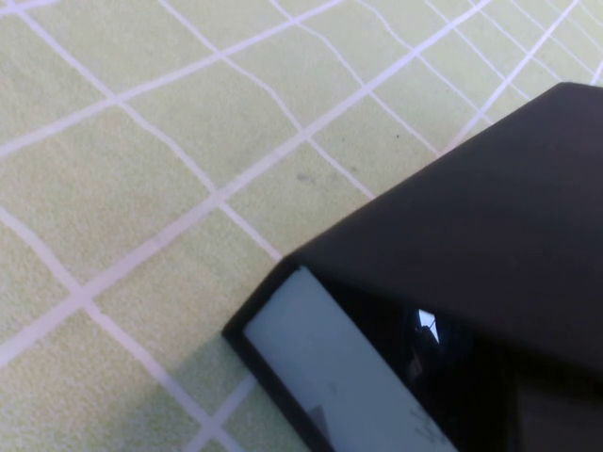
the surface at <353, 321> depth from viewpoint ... 10.7 centimetres
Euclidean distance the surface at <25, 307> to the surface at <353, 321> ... 6.7 centimetres
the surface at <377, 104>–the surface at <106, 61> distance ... 10.1 centimetres
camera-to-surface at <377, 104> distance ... 21.9 centimetres
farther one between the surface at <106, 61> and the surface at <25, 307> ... the surface at <106, 61>
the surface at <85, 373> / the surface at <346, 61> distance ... 15.8 centimetres
